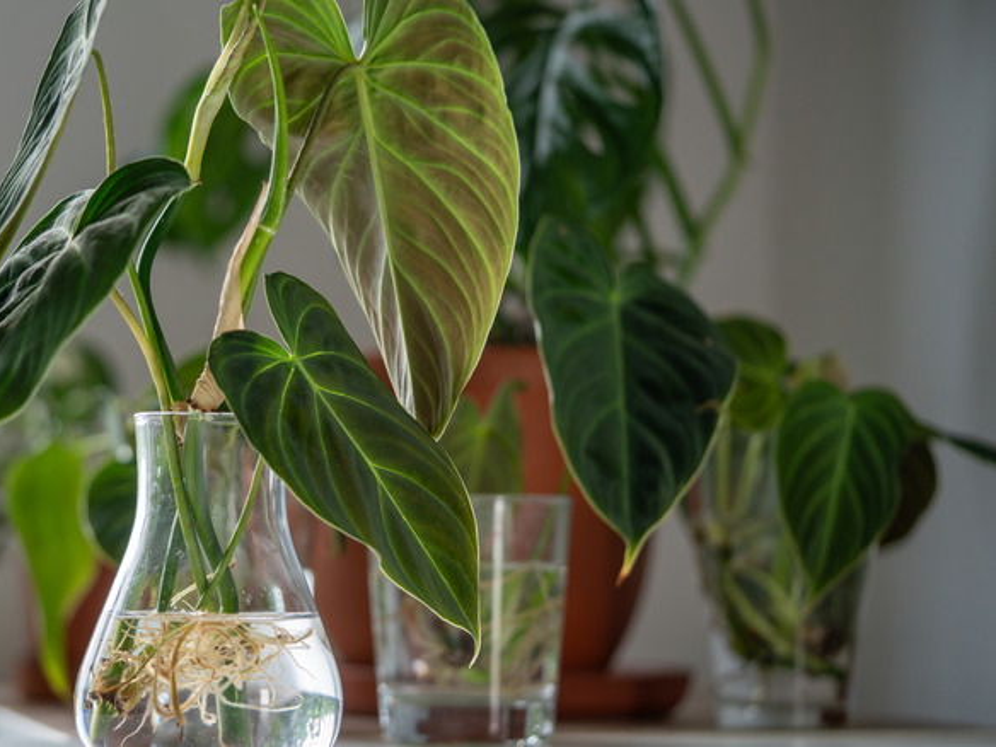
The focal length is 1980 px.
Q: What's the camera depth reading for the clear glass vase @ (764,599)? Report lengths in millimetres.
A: about 1143 millimetres
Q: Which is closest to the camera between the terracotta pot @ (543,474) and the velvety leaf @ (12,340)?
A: the velvety leaf
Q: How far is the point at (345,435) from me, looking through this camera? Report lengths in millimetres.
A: about 781 millimetres
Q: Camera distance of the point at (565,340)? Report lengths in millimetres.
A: about 955 millimetres
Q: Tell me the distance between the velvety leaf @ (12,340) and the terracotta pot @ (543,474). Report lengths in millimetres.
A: about 519 millimetres
